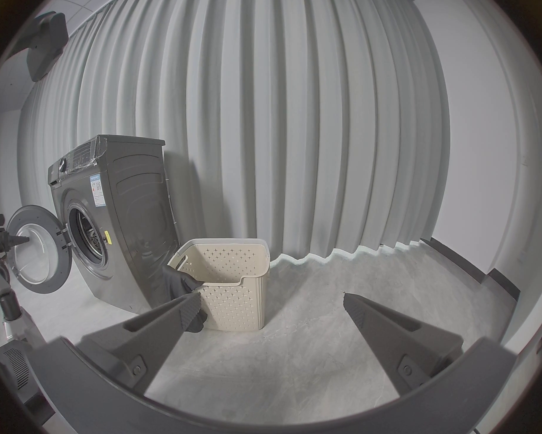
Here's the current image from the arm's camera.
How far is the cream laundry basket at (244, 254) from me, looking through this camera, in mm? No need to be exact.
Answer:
711
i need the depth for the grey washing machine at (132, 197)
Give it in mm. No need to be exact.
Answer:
481
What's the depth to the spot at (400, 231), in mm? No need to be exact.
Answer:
1089
